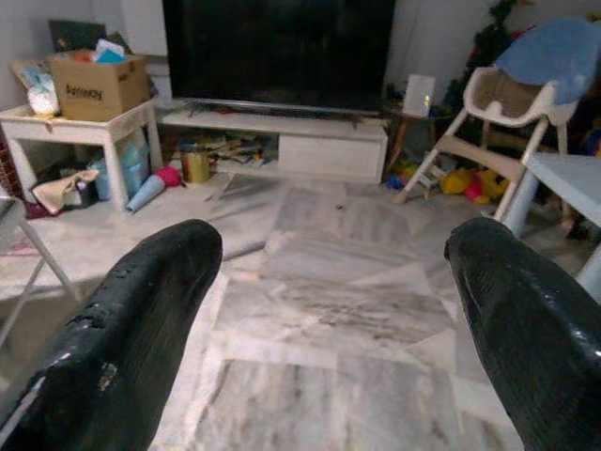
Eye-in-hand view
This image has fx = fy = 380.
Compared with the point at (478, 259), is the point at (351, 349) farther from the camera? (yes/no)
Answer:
Yes
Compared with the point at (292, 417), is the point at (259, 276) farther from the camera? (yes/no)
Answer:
Yes
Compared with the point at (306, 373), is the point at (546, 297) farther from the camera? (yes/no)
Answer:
No
